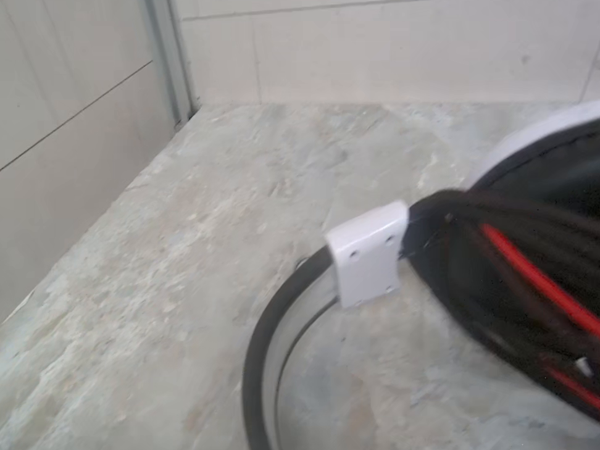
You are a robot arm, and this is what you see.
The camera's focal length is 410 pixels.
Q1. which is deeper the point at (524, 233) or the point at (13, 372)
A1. point at (13, 372)

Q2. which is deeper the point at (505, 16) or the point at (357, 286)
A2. point at (505, 16)

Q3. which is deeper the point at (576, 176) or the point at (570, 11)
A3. point at (570, 11)

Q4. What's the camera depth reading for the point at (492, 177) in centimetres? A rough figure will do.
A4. 17

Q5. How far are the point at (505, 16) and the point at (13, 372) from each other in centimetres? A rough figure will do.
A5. 46

